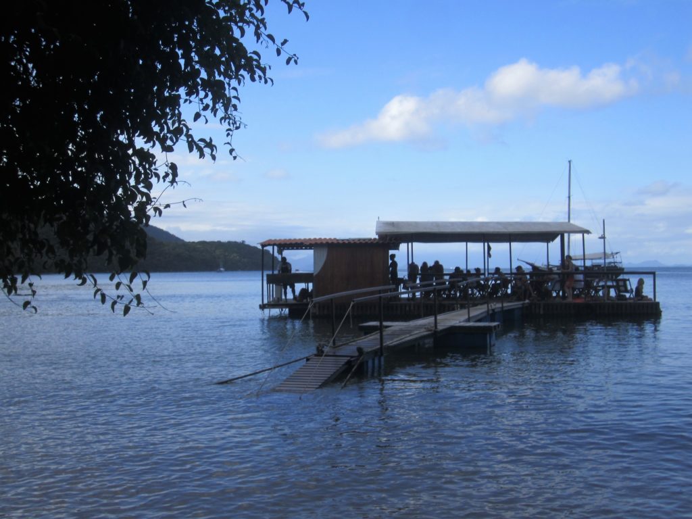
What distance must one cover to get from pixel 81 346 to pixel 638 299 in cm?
2194

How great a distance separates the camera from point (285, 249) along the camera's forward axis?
30.5 meters

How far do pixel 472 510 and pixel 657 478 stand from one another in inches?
94.5

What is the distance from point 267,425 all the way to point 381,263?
18.6 meters

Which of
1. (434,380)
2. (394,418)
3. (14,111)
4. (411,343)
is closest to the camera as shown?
(14,111)

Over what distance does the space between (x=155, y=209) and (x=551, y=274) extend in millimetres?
24843

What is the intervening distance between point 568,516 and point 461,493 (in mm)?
1134

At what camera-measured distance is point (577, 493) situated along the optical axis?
24.1ft

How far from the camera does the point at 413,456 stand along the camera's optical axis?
8.71 m

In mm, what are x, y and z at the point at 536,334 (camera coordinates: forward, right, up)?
(23016, 6335, -2509)

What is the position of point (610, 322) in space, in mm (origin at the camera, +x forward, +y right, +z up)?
(26656, 10204, -2411)

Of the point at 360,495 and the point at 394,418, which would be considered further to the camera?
the point at 394,418

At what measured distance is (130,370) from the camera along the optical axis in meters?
16.7

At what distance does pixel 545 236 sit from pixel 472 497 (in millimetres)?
26177

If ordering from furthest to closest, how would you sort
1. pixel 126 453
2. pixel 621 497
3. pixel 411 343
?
pixel 411 343
pixel 126 453
pixel 621 497

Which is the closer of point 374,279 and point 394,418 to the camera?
point 394,418

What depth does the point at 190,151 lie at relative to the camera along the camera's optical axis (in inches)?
220

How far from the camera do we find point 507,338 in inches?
869

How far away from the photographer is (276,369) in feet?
52.5

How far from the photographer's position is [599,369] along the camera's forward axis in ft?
50.2

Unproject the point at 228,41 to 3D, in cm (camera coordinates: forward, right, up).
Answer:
(547, -93, 172)

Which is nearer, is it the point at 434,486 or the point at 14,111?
the point at 14,111

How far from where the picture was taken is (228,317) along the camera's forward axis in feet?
114
